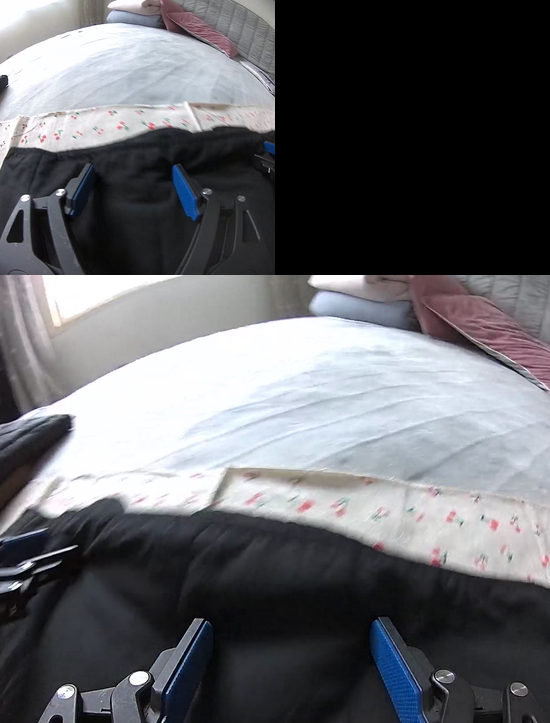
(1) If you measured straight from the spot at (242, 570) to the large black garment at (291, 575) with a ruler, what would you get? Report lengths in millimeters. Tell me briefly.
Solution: Around 22 mm.
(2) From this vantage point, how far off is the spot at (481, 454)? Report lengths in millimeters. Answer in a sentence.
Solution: It's about 239 mm away.
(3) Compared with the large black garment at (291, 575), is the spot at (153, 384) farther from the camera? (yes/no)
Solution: yes
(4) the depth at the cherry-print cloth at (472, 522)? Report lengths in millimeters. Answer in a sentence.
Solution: I'd say 175 mm.
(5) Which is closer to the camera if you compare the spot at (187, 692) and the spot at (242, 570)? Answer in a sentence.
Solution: The spot at (187, 692) is nearer.
